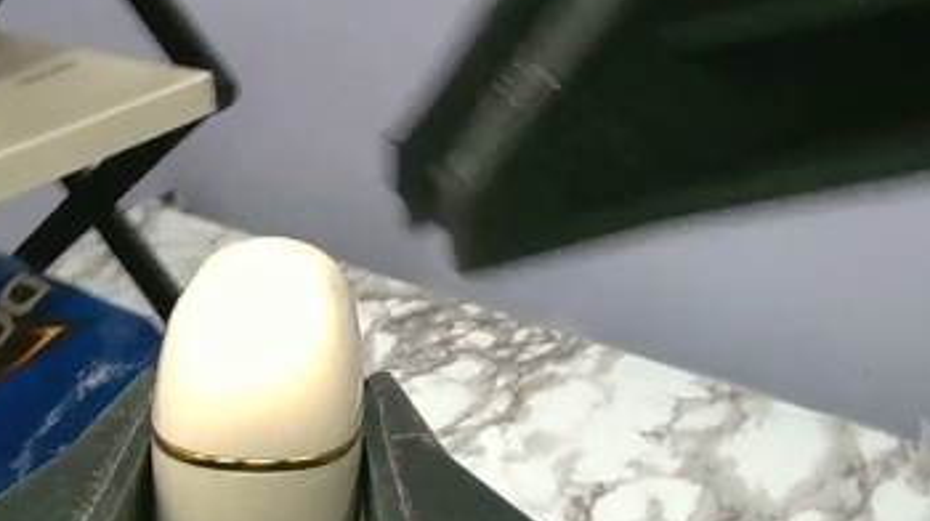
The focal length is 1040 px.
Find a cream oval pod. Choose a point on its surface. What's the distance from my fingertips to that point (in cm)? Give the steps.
Where the fingertips would meet: at (268, 399), depth ≈ 14.9 cm
Cream oval pod: at (261, 362), depth ≈ 10.4 cm
Forward = object depth − fingertip depth = 10.4 − 14.9 = -4.5 cm
Right of the fingertips ≈ 0.1 cm
Down from the fingertips ≈ -0.9 cm
Straight-line distance = √(forward² + right² + down²) = √((-4.5)² + 0.1² + (-0.9)²) = 4.6 cm
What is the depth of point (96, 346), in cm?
58.4
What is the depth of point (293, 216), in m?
0.951
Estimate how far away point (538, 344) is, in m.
0.769
